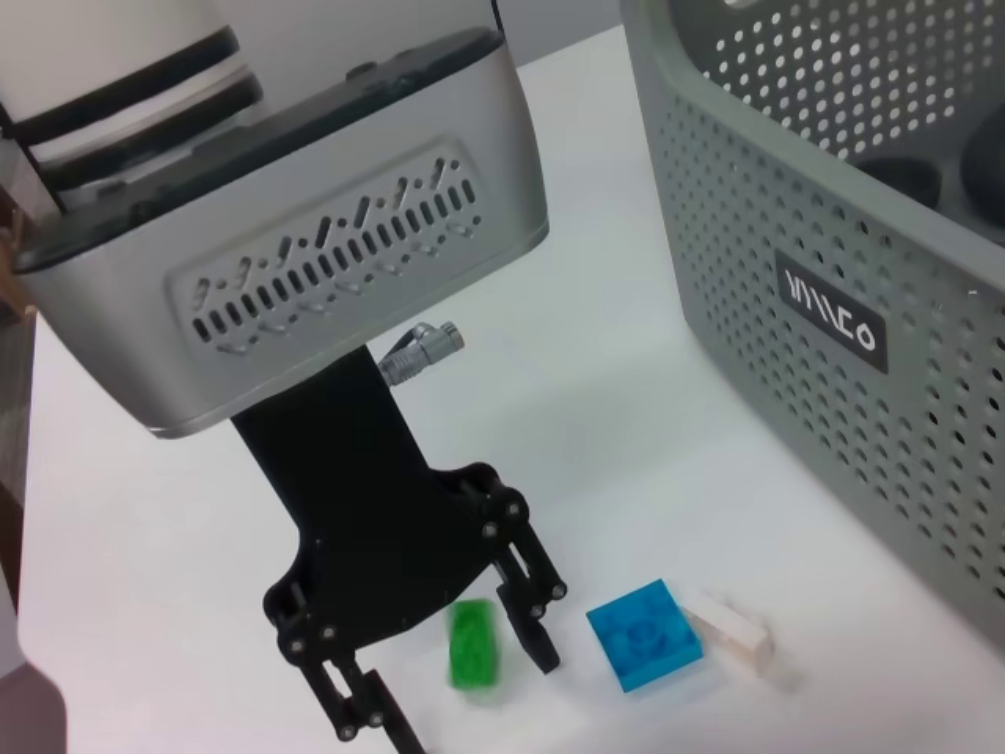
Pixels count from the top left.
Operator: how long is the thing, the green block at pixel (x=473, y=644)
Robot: 0.034 m
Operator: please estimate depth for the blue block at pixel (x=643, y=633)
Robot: 0.340 m
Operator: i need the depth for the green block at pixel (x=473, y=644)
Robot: 0.351 m
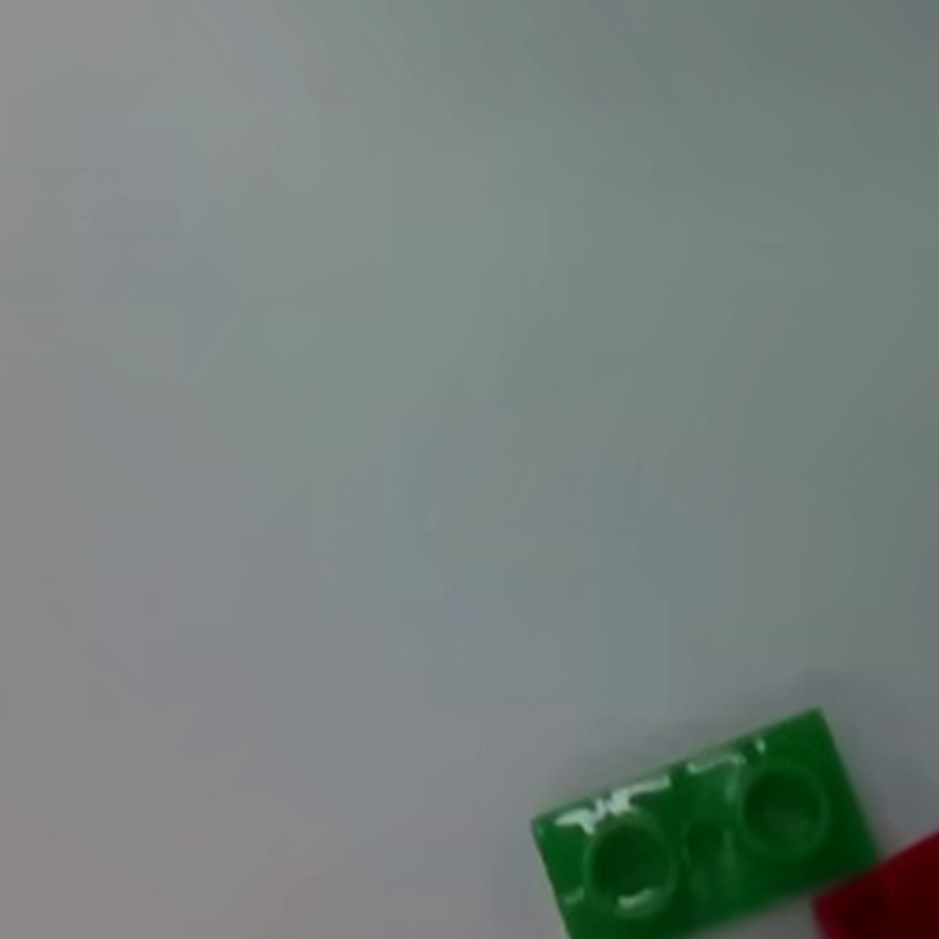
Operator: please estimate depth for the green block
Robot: 0.188 m
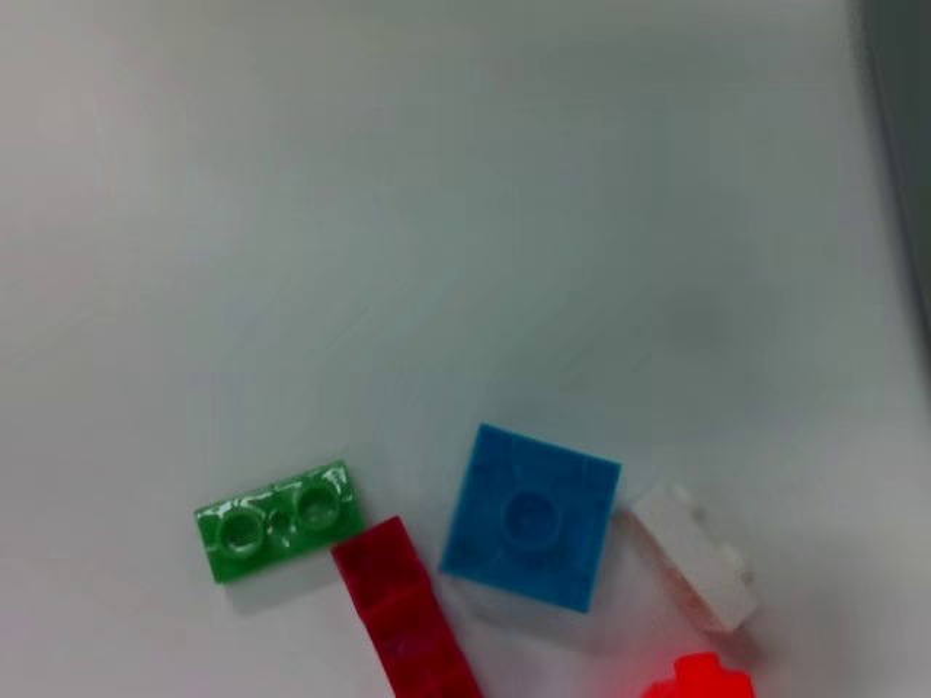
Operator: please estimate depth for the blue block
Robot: 0.184 m
